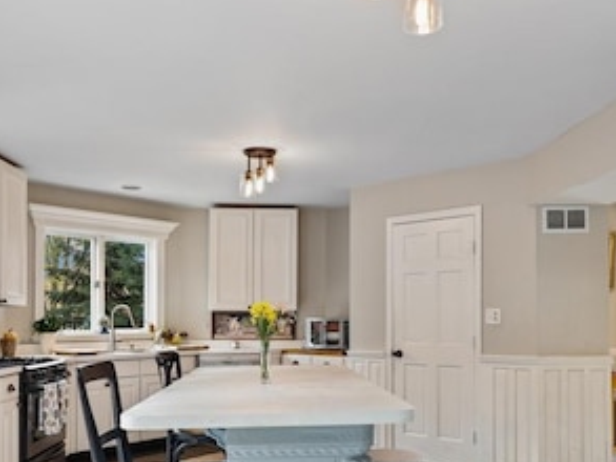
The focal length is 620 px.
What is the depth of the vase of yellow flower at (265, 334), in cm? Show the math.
Opposite edges: (254, 302), (268, 379)
Physical span ≈ 36.2 cm
Span in the image = √((268 - 254)² + (379 - 302)²) = 78 px
Depth = focal length × physical span / span in the image = 620 × 36.2 / 78 = 287.7 cm
